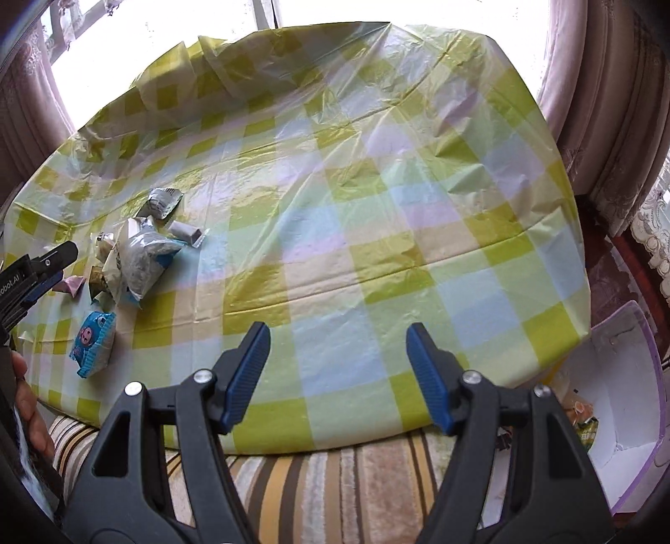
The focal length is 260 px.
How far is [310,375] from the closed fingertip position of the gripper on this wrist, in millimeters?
54

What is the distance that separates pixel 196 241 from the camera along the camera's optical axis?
9.27 inches

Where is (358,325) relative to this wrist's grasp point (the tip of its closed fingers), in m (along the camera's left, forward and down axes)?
(-0.012, 0.048, 0.009)

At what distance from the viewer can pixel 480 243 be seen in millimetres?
204

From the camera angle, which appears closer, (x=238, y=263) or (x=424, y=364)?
(x=424, y=364)

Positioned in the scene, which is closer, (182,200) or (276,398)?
(276,398)

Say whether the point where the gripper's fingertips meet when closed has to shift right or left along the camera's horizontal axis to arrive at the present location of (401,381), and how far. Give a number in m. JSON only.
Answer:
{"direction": "right", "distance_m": 0.040}

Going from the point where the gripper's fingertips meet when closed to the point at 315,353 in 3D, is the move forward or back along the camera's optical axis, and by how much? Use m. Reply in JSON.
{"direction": "forward", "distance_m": 0.039}

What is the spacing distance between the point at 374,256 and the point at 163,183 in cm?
35.8

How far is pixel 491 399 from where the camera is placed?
61 millimetres

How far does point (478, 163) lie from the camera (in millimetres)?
234

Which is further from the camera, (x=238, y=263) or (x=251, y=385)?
(x=238, y=263)

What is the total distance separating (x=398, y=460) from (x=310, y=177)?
27.5cm

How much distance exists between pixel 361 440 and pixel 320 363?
6.0 cm

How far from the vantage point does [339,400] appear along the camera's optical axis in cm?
14.8

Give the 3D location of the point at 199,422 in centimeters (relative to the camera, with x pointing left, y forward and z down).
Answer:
(3.7, 5.1, 4.3)

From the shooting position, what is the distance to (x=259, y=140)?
0.354 meters

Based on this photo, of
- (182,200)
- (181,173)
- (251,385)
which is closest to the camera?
(251,385)

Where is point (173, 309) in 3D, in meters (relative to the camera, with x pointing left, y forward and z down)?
(0.151, 0.198, 0.045)

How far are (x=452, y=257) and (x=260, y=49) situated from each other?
0.532 m

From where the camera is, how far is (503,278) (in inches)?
7.19

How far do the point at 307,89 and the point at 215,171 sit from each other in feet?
0.804

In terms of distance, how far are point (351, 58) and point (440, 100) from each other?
0.790 feet

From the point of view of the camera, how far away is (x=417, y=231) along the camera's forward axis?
219 millimetres

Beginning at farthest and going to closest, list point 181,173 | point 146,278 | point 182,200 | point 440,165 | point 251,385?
point 181,173
point 182,200
point 440,165
point 146,278
point 251,385

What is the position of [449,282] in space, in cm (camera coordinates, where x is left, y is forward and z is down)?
(-8.6, 18.8, 1.7)

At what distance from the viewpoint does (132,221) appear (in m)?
0.252
